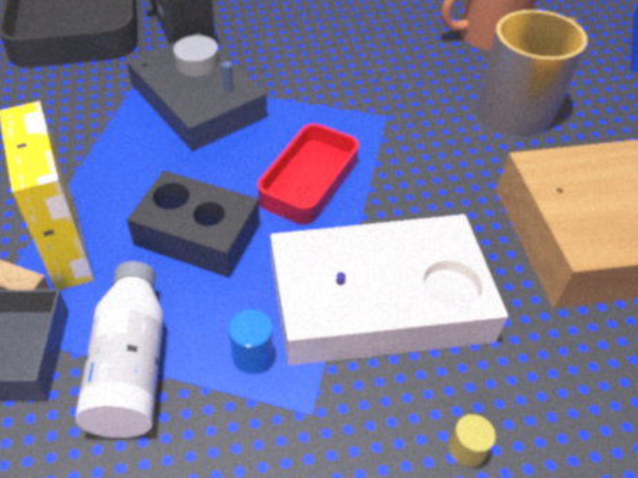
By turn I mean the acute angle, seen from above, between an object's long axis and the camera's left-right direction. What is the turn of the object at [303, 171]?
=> Approximately 62°
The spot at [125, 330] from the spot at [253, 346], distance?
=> Approximately 3.3 inches
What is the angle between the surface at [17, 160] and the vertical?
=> Approximately 90°
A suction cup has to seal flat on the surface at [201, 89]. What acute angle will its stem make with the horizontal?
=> Approximately 90°
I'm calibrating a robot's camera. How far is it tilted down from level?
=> Approximately 50°
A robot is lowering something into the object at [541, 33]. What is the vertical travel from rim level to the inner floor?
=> Approximately 3.2 inches
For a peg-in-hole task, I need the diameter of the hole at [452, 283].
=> Approximately 1.6 inches
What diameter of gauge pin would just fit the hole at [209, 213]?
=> Approximately 1.0 inches
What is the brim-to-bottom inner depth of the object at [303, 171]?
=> Approximately 0.7 inches
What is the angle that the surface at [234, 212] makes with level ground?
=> Approximately 0°
